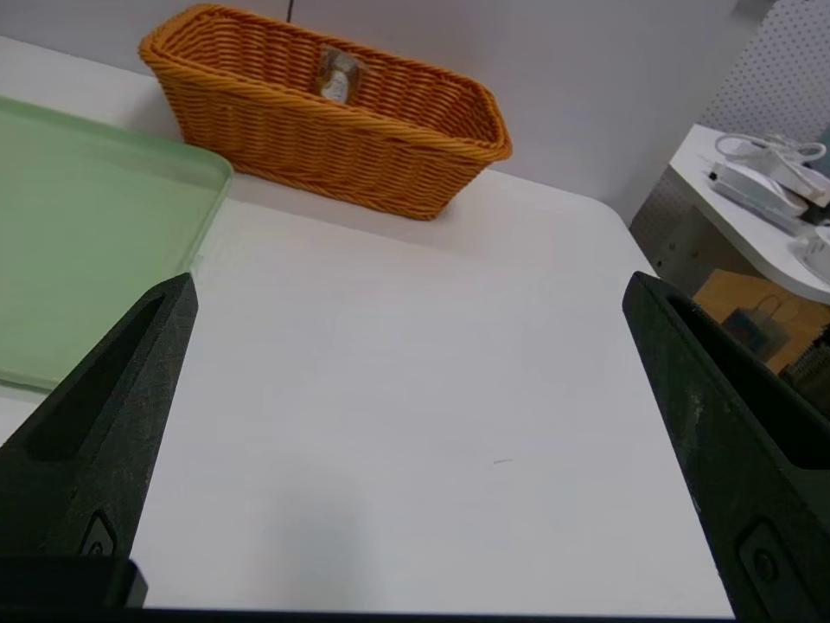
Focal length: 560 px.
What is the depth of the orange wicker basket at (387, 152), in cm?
40.6
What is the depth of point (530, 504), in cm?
28.9
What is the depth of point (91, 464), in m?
0.072
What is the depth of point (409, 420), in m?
0.312
